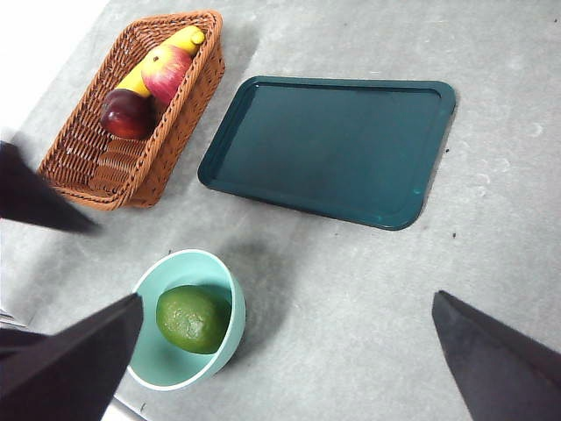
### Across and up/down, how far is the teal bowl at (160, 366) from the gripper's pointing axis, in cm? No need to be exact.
11 left, then 19 down

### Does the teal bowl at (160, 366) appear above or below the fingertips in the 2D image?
below

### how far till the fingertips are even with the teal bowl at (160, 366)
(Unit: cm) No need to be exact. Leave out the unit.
18

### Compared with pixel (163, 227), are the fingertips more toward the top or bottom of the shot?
bottom

